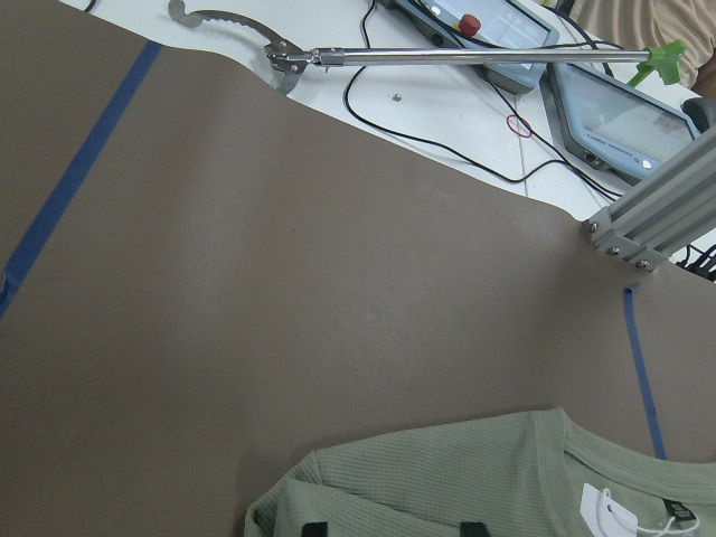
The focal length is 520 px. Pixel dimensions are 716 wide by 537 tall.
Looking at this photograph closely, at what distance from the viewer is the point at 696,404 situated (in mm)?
390

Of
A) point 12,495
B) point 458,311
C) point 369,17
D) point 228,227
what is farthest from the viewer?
point 369,17

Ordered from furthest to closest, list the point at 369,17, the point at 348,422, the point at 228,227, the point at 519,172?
the point at 369,17
the point at 519,172
the point at 228,227
the point at 348,422

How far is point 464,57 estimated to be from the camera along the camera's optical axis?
644mm

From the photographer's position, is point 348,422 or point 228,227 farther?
point 228,227

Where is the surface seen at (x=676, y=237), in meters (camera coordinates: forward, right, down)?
(0.413, 0.253, -0.027)

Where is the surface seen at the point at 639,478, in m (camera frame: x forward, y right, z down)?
(0.327, 0.177, 0.130)

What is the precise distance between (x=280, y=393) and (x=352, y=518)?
67mm

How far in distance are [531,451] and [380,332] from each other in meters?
0.111

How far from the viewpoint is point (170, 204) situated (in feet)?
0.949

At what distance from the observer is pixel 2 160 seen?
261 millimetres

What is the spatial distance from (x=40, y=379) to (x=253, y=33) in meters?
0.462

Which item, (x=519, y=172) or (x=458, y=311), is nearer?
(x=458, y=311)

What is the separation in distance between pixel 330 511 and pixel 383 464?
0.136ft

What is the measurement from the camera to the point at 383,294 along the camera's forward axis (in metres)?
0.319

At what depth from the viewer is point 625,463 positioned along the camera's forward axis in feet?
1.077

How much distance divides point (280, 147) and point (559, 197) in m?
0.435

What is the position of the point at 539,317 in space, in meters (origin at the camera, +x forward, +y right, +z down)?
(0.368, 0.128, 0.032)

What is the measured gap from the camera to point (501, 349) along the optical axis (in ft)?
1.105

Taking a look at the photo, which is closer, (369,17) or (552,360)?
(552,360)

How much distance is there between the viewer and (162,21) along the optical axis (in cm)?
51.9

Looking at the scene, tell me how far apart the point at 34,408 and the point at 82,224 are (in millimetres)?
94

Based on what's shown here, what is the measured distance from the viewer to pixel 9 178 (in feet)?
0.846
